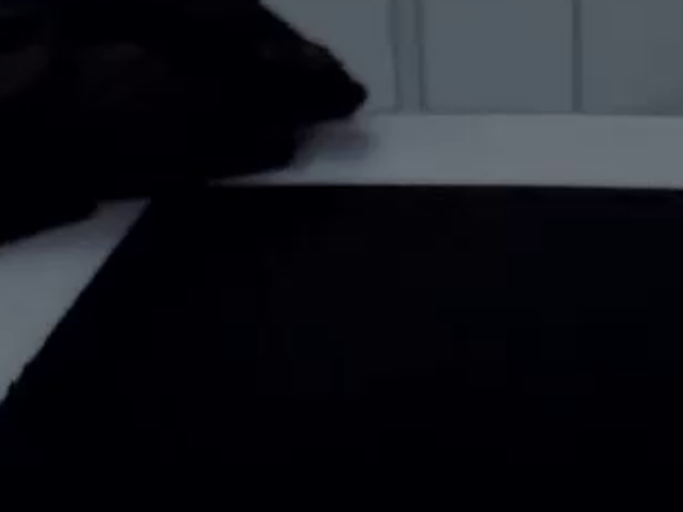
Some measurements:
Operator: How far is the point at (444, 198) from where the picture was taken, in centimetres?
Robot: 85.7
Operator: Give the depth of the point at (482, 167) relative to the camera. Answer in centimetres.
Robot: 97.4
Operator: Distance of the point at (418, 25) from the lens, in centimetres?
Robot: 349.2
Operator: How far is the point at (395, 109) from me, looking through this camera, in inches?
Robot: 141.9
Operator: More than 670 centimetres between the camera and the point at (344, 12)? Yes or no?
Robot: no
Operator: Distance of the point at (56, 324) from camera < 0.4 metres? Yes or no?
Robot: no
